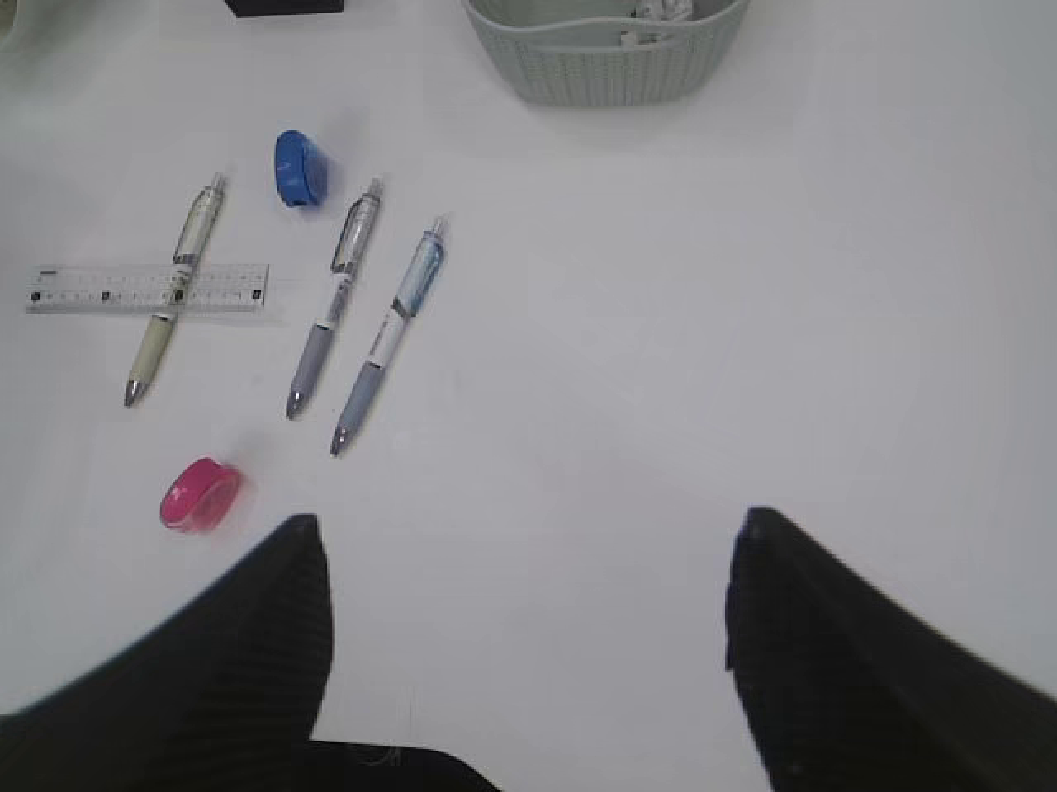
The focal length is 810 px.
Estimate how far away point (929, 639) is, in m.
0.083
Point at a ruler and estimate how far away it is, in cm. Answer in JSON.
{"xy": [60, 289], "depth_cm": 49.8}
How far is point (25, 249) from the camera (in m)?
0.508
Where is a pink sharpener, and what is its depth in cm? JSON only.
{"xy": [200, 495], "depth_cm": 42.9}
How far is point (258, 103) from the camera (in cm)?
51.2
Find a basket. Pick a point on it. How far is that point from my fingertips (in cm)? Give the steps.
Where the fingertips would meet: pixel (524, 533), depth ~ 12.1 cm
Basket: pixel (559, 50), depth ~ 40.8 cm
Forward = object depth - fingertip depth = 40.8 - 12.1 = 28.7 cm
Right of the fingertips ~ 1.5 cm
Down from the fingertips ~ -18.3 cm
Total distance = sqrt(forward**2 + right**2 + down**2) = sqrt(28.7**2 + 1.5**2 + (-18.3)**2) = 34.1 cm
